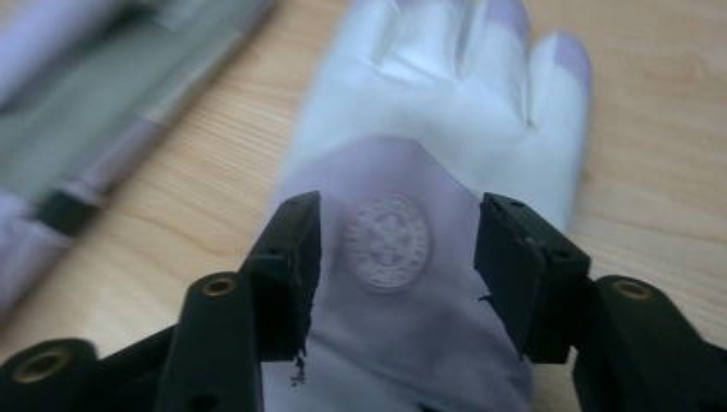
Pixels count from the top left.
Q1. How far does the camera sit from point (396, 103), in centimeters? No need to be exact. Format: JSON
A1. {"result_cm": 16}

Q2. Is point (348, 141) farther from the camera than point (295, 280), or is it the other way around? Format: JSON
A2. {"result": "point (348, 141)"}

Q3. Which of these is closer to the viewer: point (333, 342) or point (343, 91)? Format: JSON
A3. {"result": "point (333, 342)"}

